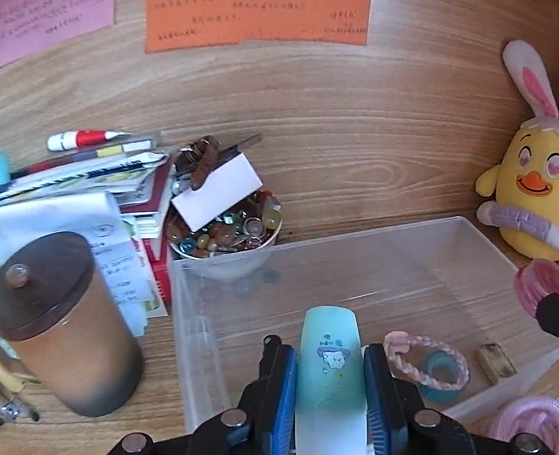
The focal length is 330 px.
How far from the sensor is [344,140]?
13.71 inches

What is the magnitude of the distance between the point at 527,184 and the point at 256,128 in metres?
0.305

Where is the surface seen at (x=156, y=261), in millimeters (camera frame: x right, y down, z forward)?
(-102, 26, 262)

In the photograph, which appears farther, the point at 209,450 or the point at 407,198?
the point at 407,198

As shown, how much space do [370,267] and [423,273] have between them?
6.7 cm

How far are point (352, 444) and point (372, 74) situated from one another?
327mm

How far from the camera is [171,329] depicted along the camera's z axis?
0.903ft

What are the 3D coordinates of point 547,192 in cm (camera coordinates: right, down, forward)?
(28.7, -5.0, 27.7)

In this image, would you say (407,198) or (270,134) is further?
(407,198)

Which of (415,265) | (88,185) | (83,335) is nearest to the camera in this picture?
(83,335)

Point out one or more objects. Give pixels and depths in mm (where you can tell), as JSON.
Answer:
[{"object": "yellow plush chick", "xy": [548, 191], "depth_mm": 276}, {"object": "braided hair tie", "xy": [426, 360]}, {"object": "clear plastic bin", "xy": [201, 300]}, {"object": "small brown block", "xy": [494, 362], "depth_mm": 213}, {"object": "teal-and-white tube", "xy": [331, 398], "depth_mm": 98}, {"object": "lidded brown mug", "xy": [60, 322], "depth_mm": 152}]

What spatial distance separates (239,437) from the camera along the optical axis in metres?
0.070

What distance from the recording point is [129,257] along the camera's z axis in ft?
0.806

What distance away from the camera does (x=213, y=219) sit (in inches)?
11.54

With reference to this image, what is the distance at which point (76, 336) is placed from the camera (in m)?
0.164

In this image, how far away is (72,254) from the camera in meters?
0.182

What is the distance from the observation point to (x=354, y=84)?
0.316 m

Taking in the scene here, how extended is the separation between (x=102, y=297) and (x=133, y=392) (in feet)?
0.282
